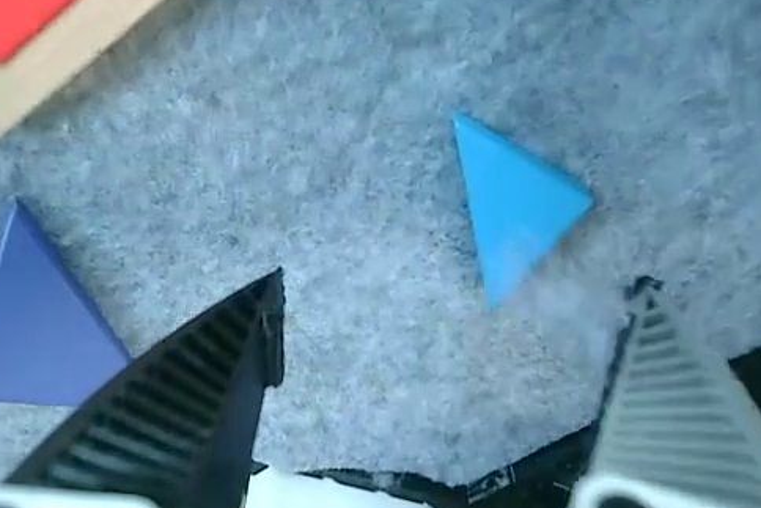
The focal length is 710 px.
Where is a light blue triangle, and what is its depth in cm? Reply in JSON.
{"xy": [514, 202], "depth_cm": 14.9}
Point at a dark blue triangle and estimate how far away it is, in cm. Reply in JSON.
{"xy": [36, 313], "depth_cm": 16.3}
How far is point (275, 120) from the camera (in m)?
0.147
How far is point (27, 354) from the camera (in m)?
0.169
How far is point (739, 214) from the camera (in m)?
0.152
